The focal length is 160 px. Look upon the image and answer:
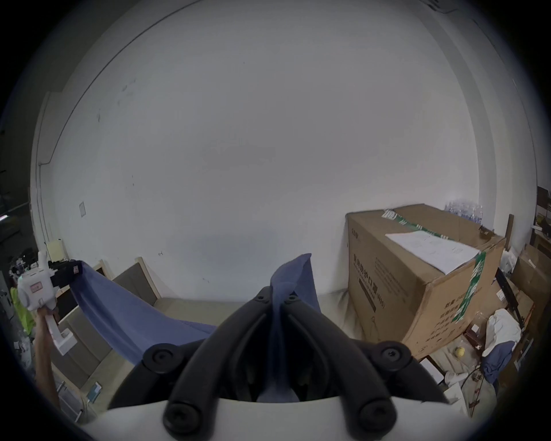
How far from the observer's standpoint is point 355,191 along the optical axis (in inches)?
30.31

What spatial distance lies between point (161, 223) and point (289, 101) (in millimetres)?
1067

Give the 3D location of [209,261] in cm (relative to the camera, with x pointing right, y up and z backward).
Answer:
(-41.7, -25.5, -95.8)

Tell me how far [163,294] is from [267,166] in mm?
1324

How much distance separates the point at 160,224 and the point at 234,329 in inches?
45.00

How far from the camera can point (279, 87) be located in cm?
65.9

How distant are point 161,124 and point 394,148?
4.542 ft

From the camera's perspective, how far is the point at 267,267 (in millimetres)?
929

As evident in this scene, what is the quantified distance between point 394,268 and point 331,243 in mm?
489

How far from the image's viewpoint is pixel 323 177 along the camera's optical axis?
0.771 metres

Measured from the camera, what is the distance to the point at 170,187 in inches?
33.61

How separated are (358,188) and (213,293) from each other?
1.133 metres

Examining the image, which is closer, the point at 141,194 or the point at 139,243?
the point at 141,194

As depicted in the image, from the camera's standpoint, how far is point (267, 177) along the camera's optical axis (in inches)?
31.35

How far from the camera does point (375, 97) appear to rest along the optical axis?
603 mm

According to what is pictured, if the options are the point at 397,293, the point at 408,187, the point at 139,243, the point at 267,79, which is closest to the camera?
the point at 397,293

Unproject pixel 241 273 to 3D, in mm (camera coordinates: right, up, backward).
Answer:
(-205, -322, -957)

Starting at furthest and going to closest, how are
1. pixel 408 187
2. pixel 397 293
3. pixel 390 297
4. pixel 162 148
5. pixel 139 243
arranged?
1. pixel 139 243
2. pixel 162 148
3. pixel 408 187
4. pixel 390 297
5. pixel 397 293

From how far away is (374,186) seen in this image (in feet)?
2.456

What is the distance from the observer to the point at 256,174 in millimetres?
798

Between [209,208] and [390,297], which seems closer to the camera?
[390,297]

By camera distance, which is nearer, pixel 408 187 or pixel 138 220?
pixel 408 187

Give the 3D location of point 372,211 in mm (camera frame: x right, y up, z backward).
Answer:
(515, 49, -773)
